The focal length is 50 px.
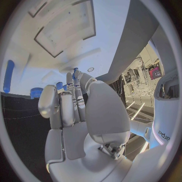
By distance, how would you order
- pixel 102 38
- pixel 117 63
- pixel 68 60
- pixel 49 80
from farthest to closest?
pixel 117 63, pixel 49 80, pixel 68 60, pixel 102 38

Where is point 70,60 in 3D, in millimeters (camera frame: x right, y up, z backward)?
(-40, 54, -100)

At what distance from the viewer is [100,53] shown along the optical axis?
111 millimetres

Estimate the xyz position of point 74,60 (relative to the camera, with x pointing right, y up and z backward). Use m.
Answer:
(-0.032, 0.055, -0.106)

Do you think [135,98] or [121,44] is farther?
[135,98]

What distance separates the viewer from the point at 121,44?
0.09m

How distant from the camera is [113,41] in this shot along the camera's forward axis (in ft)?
0.27

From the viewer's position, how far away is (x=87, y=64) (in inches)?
5.33

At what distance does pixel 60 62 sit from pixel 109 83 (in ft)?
1.93

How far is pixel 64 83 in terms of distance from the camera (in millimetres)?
183

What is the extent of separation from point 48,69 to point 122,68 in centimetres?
34.9

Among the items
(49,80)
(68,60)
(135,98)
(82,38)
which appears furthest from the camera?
(135,98)

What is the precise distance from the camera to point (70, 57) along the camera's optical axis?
0.09 m

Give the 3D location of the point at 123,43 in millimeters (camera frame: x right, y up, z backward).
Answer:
(86, 96, -90)

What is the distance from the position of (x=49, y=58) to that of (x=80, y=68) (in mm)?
84

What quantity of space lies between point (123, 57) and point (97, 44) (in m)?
0.13

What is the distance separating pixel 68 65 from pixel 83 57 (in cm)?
4.0

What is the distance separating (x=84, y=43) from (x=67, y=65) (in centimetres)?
5.8

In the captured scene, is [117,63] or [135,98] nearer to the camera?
[117,63]

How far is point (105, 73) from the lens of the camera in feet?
0.84

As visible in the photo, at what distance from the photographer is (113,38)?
0.08 m

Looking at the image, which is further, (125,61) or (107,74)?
(107,74)

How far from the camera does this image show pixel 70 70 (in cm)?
13.3
